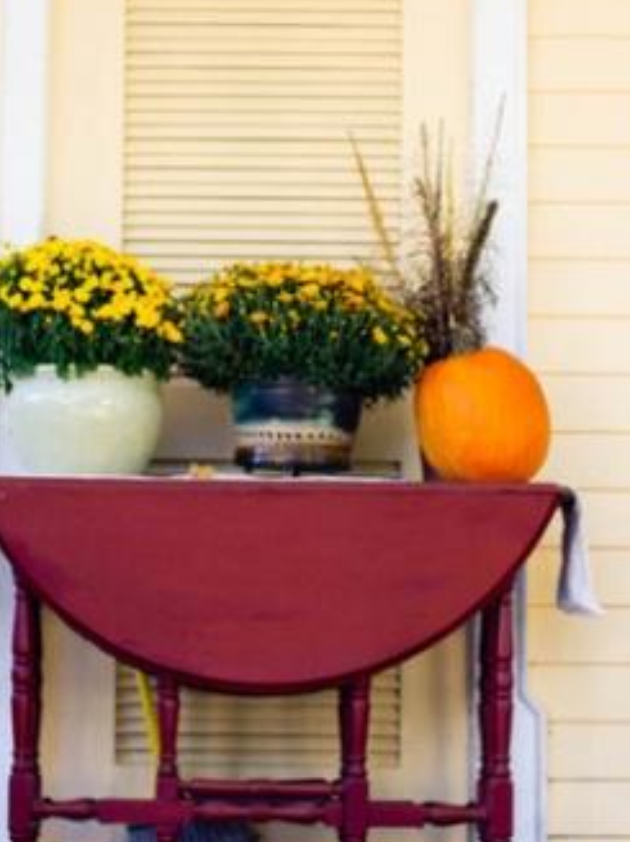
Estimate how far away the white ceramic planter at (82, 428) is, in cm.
544.5
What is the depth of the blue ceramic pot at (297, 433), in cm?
550.8
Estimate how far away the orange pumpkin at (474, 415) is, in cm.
546.5
